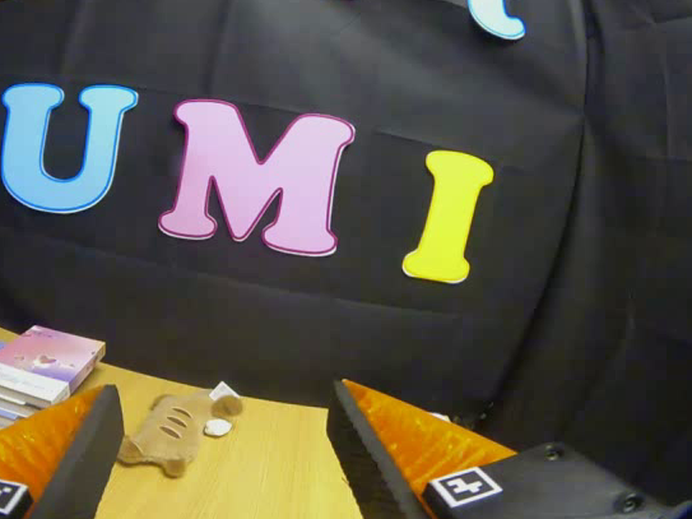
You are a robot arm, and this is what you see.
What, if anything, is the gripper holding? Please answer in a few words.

Nothing; the jaws are open.

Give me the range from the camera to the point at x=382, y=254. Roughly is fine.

The camera depth at the point at x=382, y=254 is 87 cm.

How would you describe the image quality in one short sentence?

The image is adequately lit but somewhat soft and lacking in fine detail.

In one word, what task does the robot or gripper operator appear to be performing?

Grasping

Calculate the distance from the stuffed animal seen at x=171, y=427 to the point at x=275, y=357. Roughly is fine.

The stuffed animal seen at x=171, y=427 and the point at x=275, y=357 are 36 cm apart.

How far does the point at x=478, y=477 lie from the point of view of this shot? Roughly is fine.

In camera coordinates, the point at x=478, y=477 has a depth of 8 cm.

